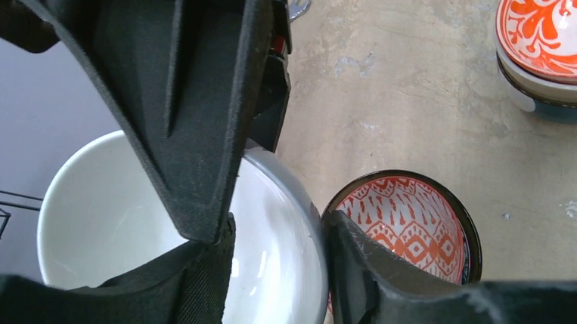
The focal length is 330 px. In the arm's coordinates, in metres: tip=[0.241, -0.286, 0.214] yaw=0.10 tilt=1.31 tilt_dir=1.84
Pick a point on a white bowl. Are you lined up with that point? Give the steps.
White bowl: at (107, 231)
Spot straight below the gripper: (285, 218)
Gap right in the image ≈ -0.075 m
Gap up in the image ≈ -0.006 m
Image right, in the arm's axes = (cos(yaw), sin(yaw)) = (cos(0.10), sin(0.10)) = (0.995, 0.100)
Image up, in the arm's axes = (-sin(yaw), cos(yaw)) = (-0.100, 0.995)
Move = gap right · image right + gap up · image up = -0.075 · (0.995, 0.100) + (-0.006) · (-0.100, 0.995) = (-0.074, -0.013) m
Target = tip + move = (0.241, -0.286) + (-0.074, -0.013) = (0.167, -0.299) m
Length of the move = √((-0.074)² + (-0.013)²) = 0.075 m
Lined up (within 0.02 m)? 0.075 ≥ 0.02, so no
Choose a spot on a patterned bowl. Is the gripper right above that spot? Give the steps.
Patterned bowl: at (403, 208)
Spot straight below the gripper: (285, 218)
Gap right in the image ≈ 0.016 m
Gap up in the image ≈ 0.040 m
Image right, in the arm's axes = (cos(yaw), sin(yaw)) = (cos(0.10), sin(0.10)) = (0.995, 0.100)
Image up, in the arm's axes = (-sin(yaw), cos(yaw)) = (-0.100, 0.995)
Move = gap right · image right + gap up · image up = 0.016 · (0.995, 0.100) + 0.040 · (-0.100, 0.995) = (0.012, 0.041) m
Target = tip + move = (0.241, -0.286) + (0.012, 0.041) = (0.253, -0.245) m
Length of the move = √(0.012² + 0.041²) = 0.043 m
Lined up (within 0.02 m)? 0.043 ≥ 0.02, so no
